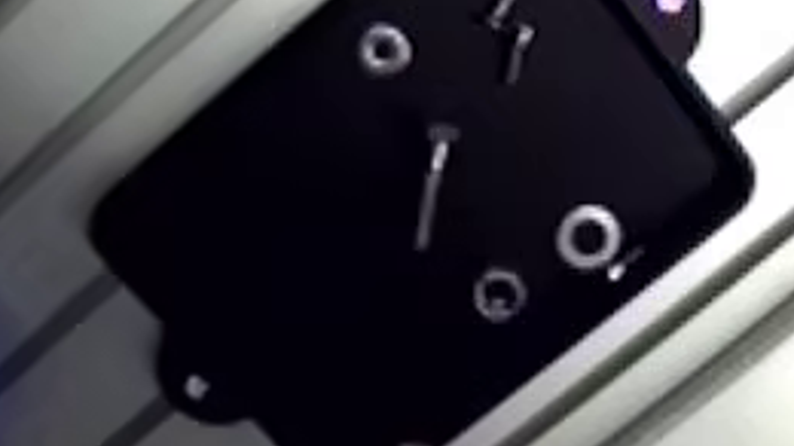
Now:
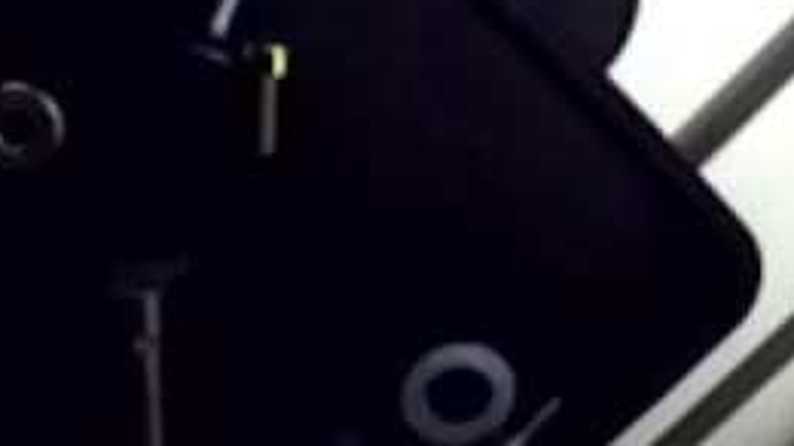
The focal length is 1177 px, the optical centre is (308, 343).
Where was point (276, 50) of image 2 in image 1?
[526, 27]
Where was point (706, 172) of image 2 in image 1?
[732, 130]
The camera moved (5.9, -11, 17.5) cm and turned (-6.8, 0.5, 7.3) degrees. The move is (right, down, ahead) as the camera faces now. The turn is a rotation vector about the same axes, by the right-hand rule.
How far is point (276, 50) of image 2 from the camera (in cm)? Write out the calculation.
Match in image 1: (526, 27)
Lens distortion: too large to triangulate
Depth ~ 19.6 cm
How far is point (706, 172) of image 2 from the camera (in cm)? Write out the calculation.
Match in image 1: (732, 130)
Lens distortion: too large to triangulate
Depth ~ 22.1 cm
